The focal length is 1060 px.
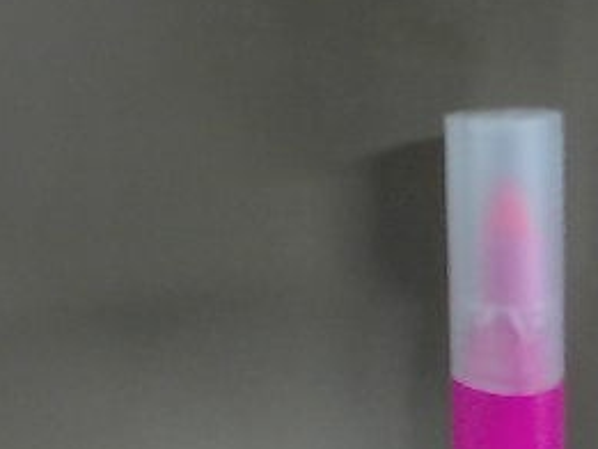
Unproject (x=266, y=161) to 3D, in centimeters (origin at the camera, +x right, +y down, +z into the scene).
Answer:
(-0.5, -1.0, 16.3)

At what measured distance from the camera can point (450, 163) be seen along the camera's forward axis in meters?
0.138

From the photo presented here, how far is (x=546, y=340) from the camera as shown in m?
0.136

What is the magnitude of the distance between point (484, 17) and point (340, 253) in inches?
1.65

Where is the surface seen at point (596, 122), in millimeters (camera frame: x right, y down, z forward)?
(43, -15, 150)

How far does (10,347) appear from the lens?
181 mm

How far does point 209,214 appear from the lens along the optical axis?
0.549ft

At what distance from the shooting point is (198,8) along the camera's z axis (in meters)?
0.160

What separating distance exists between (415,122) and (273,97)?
2.2 cm

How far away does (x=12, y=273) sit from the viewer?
6.99 inches

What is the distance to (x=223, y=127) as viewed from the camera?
0.536ft

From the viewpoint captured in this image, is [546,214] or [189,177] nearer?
[546,214]

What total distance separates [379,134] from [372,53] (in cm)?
1.2

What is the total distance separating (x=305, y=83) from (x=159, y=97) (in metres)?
0.023

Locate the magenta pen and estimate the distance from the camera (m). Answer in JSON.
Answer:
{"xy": [507, 395], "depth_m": 0.136}

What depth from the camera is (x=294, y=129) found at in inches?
6.33
